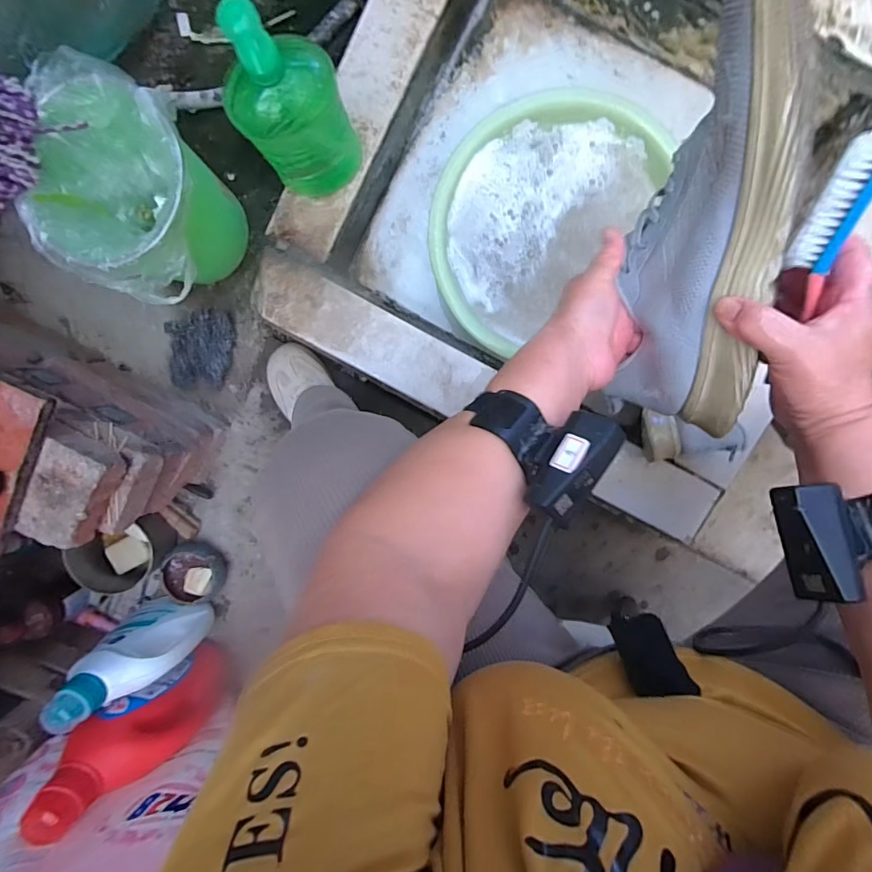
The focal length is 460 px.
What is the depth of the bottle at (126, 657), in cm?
70.0
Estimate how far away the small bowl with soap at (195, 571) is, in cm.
79.7
